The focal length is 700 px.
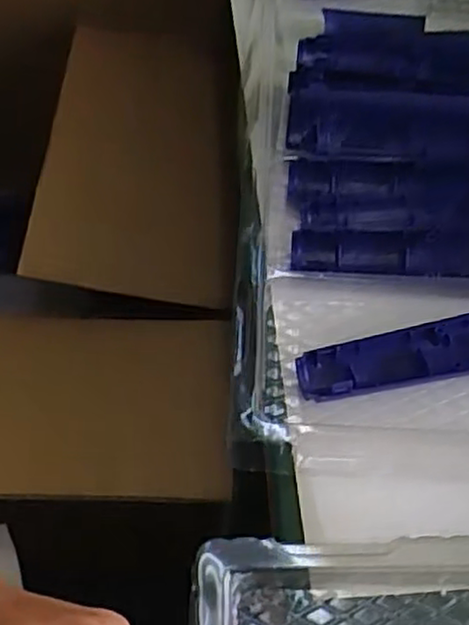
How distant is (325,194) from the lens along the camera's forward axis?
1.566 feet

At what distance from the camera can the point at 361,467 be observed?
36.4 cm

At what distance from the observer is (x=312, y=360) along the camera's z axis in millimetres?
391

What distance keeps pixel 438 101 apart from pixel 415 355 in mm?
215

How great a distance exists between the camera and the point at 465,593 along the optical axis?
325 mm

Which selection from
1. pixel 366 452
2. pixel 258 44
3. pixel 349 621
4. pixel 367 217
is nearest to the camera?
pixel 349 621

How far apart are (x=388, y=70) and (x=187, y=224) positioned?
1.601 feet

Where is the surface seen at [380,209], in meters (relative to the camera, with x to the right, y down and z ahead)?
(0.097, -0.068, 0.463)

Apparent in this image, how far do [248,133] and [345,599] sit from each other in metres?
0.326

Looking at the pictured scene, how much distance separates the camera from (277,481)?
14.31 inches

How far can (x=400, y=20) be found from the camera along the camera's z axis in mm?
609

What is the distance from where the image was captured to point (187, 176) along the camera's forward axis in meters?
0.927

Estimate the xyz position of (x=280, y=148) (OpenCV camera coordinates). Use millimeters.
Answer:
(34, -119, 513)

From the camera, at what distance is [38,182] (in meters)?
0.996

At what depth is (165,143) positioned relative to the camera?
89.3cm

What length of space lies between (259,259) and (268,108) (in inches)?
6.24

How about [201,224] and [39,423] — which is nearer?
[39,423]

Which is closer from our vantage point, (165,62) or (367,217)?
(367,217)

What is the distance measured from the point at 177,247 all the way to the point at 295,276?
24.12 inches

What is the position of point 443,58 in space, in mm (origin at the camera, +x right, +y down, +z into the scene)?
(163, -198, 552)

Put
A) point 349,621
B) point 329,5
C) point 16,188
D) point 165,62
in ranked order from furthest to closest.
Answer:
point 16,188, point 165,62, point 329,5, point 349,621

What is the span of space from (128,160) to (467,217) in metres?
0.581
